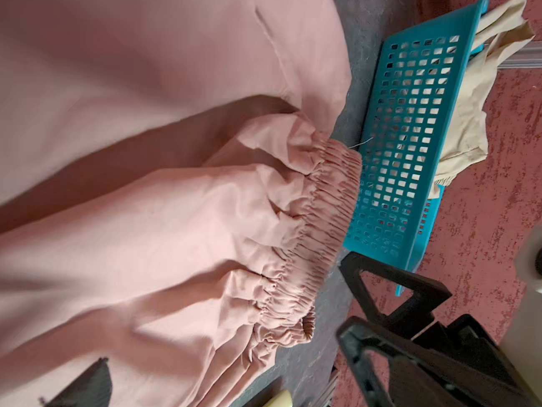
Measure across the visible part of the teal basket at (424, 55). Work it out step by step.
True span ≈ 10.2 cm
Edges: (368, 109), (447, 128)
Apparent span = √((447 − 368)² + (128 − 109)²) = 81 px
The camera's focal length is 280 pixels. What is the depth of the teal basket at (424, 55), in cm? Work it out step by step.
Depth = focal length × true span / apparent span = 280 × 10.2 / 81 = 35.3 cm
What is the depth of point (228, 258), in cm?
16.7
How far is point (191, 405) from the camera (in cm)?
17.4
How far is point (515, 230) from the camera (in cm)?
54.5
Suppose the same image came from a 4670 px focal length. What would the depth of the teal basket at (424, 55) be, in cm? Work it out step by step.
Depth = focal length × true span / apparent span = 4670 × 10.2 / 81 = 588.1 cm
